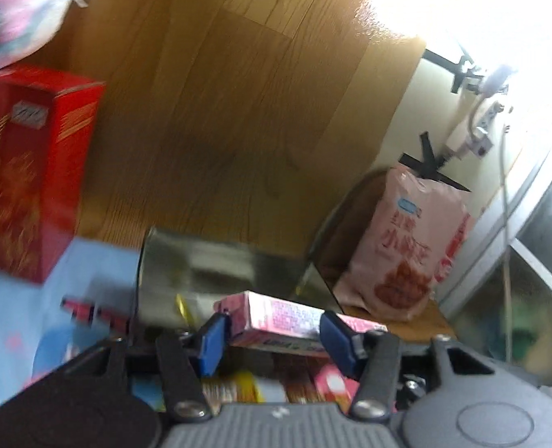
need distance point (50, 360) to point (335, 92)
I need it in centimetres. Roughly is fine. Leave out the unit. 41
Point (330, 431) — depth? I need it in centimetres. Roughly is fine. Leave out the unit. 5
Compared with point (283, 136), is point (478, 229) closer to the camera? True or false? false
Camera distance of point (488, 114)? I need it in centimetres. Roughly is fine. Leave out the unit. 38
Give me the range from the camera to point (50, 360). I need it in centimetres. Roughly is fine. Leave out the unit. 18
